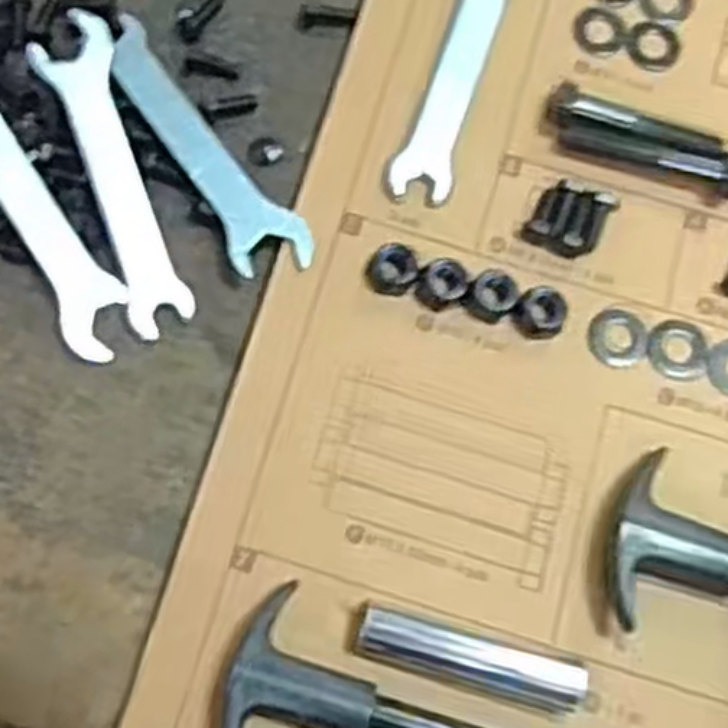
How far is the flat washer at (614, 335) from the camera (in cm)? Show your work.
Opposite edges: (586, 338), (648, 338)
Real size across the view ≈ 2.0 cm
Size in pixels = 648 - 586 = 62 px
Focal length ≈ 1130 px
Distance from the camera = focal length · real size / size in pixels = 1130 · 2.0 / 62 = 36.5 cm
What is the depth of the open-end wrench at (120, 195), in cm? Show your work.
Opposite edges: (68, 11), (185, 321)
Real size across the view ≈ 11.2 cm
Size in pixels = √((185 - 68)² + (321 - 11)²) = 331 px
Distance from the camera = focal length · real size / size in pixels = 1130 · 11.2 / 331 = 38.2 cm
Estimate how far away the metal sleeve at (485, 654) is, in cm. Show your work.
Opposite edges: (352, 627), (588, 695)
Real size across the view ≈ 7.2 cm
Size in pixels = √((588 - 352)² + (695 - 627)²) = 246 px
Distance from the camera = focal length · real size / size in pixels = 1130 · 7.2 / 246 = 33.1 cm
